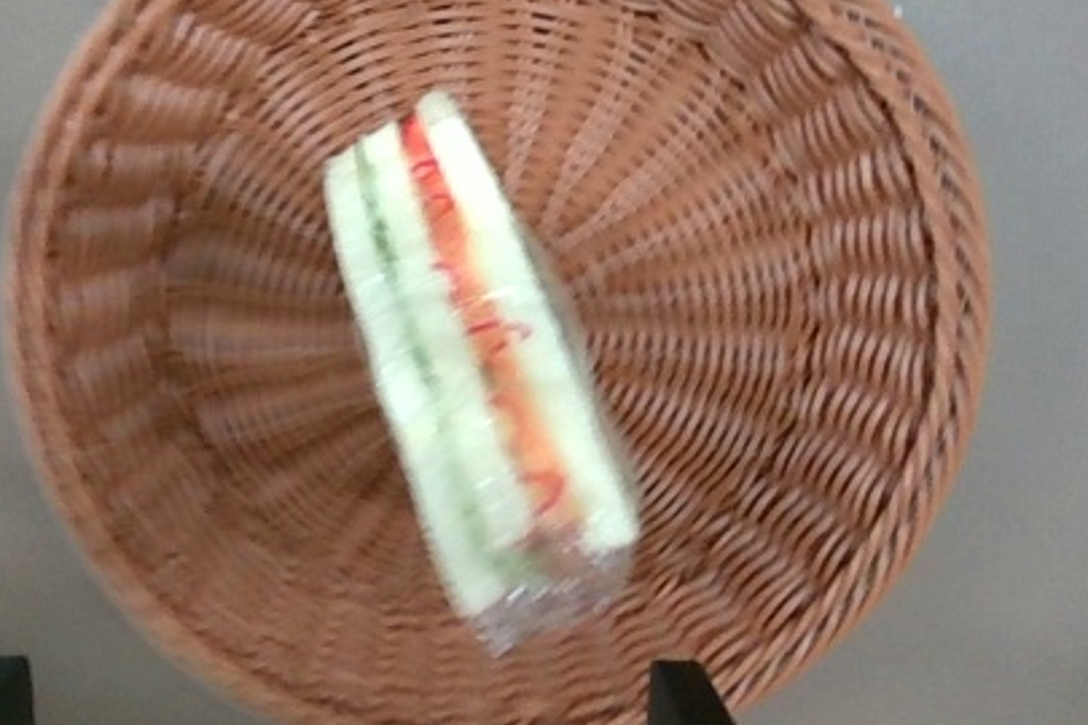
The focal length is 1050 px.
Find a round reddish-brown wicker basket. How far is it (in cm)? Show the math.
Location: (721, 138)
Opposite edges: (45, 474), (948, 113)
Span in the image = sqrt((948 - 45)^2 + (474 - 113)^2) = 972 px
Actual span ≈ 28.8 cm
Distance from the camera = focal length * actual span / span in the image = 1050 * 28.8 / 972 = 31.1 cm
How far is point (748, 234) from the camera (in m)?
0.338
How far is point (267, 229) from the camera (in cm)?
35.1
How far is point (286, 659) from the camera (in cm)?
35.7
